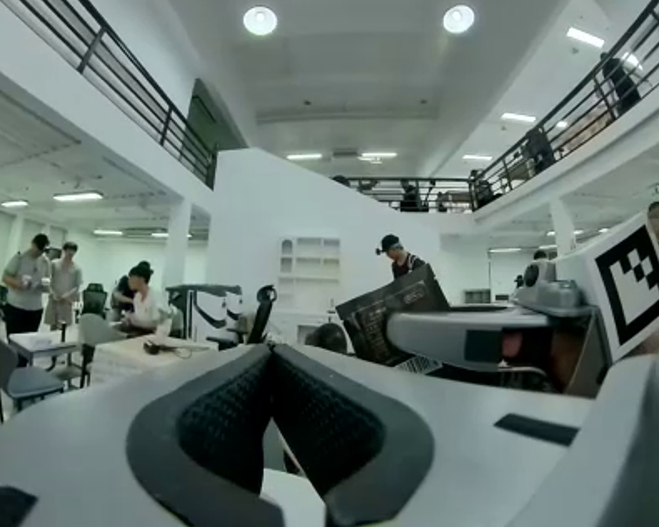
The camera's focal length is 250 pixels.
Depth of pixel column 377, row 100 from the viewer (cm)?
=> 647 cm
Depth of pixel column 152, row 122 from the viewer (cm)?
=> 279 cm
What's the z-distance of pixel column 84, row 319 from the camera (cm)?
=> 151 cm
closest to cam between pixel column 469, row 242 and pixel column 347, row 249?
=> pixel column 347, row 249
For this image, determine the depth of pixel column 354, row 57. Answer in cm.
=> 492 cm
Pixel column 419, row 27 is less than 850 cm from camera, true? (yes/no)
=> yes
